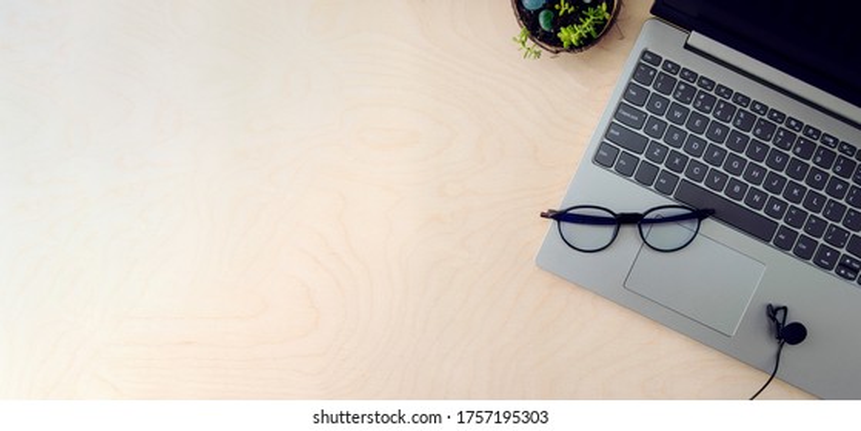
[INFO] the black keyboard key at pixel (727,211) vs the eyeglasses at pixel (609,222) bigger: The eyeglasses.
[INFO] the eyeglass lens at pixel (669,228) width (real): 49 mm.
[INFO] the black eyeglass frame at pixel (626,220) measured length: 144 mm.
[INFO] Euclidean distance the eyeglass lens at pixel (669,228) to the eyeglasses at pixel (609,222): 50 mm.
